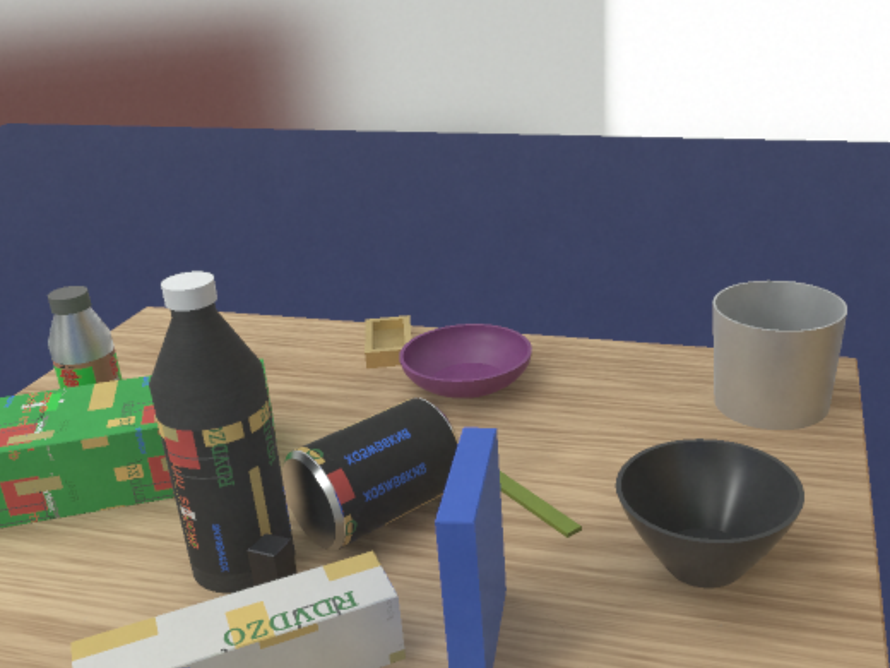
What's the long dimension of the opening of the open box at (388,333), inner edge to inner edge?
67 mm
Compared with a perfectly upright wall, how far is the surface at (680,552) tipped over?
26°
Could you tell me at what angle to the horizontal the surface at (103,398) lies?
0°
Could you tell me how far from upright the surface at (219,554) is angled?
0°
